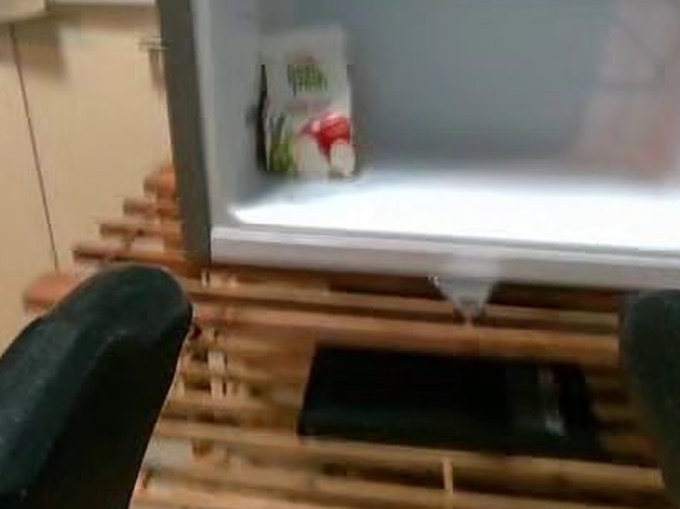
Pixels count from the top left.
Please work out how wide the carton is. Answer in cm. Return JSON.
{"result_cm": 7.4}

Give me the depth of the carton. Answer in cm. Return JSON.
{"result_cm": 52.7}

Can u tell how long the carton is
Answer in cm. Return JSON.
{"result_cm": 11.8}

